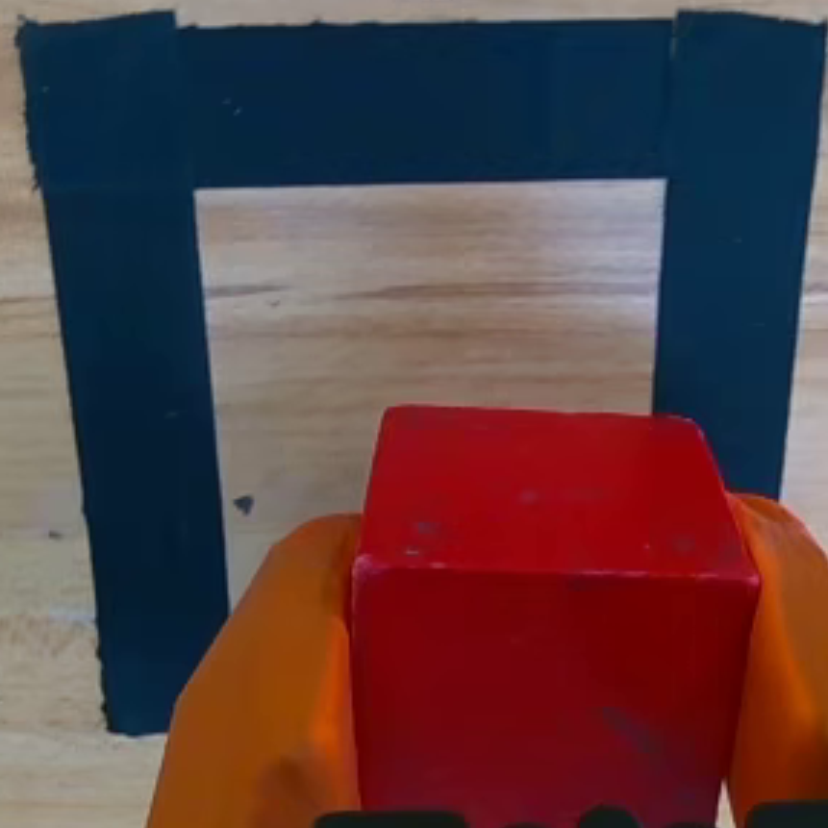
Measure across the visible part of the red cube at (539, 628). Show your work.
Actual size ≈ 4.1 cm
Opposite edges: (354, 621), (749, 637)
Size in the image = √((749 − 354)² + (637 − 621)²) = 395 px
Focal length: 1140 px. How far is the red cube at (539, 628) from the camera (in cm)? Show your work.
Depth = focal length × actual size ÷ size in the image = 1140 × 4.1 ÷ 395 = 11.8 cm
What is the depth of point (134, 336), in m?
0.156
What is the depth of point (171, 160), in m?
0.148
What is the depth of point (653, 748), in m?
0.124
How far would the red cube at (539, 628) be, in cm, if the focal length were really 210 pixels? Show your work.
Depth = focal length × actual size ÷ size in the image = 210 × 4.1 ÷ 395 = 2.2 cm
